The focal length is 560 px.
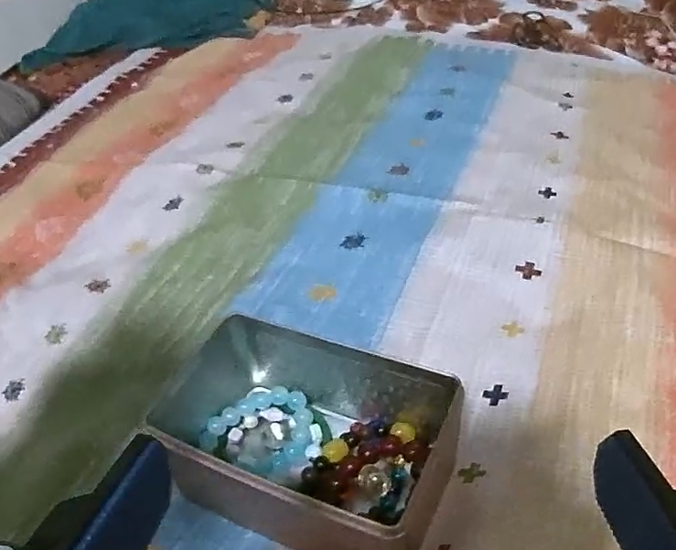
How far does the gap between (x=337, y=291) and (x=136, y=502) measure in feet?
1.075

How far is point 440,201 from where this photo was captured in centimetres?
48.2

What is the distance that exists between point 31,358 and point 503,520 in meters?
0.356

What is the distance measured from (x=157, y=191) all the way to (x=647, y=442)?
484 millimetres

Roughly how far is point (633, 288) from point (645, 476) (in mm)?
333

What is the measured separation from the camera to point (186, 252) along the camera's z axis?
1.530 feet

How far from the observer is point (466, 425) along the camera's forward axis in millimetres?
321

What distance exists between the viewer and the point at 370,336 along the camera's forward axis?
1.257ft

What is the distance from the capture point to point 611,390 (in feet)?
1.053

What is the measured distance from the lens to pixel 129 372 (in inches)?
14.70

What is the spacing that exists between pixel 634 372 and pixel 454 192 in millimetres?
232

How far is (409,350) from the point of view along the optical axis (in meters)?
0.369

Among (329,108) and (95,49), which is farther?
(95,49)

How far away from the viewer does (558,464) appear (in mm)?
289

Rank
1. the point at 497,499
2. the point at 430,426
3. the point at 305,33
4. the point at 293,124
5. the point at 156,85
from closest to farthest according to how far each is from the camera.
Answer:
the point at 497,499 → the point at 430,426 → the point at 293,124 → the point at 156,85 → the point at 305,33

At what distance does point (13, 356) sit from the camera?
39.5 cm

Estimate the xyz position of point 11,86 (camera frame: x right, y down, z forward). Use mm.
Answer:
(-526, -300, 753)

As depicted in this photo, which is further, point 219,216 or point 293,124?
point 293,124

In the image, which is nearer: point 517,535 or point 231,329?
point 517,535

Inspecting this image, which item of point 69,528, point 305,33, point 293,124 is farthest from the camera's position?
point 305,33

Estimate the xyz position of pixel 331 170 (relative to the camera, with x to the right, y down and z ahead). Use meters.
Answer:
(-0.007, -0.101, 0.541)

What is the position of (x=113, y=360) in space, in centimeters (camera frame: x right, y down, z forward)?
(-16.3, 6.0, 38.3)

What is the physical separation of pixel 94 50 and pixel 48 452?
2.690ft
